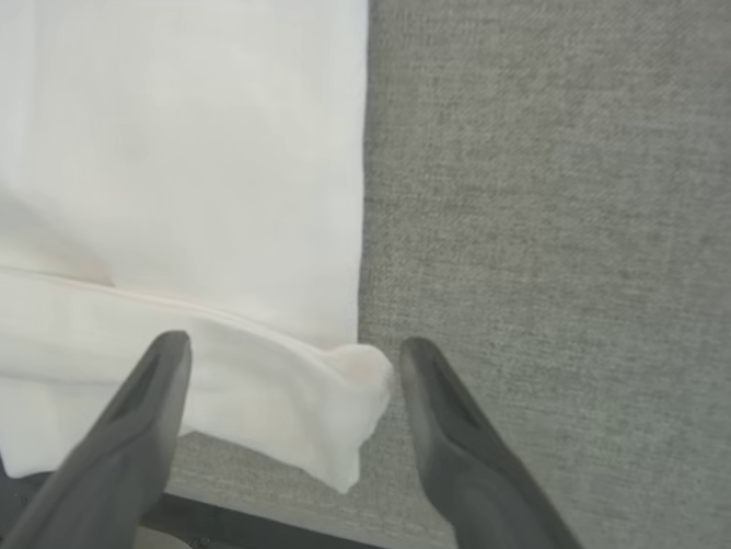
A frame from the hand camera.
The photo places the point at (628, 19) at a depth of 11.2 centimeters.
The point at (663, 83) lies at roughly 11.3 centimeters from the camera.
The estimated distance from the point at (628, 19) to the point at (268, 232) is 8.3 centimeters.
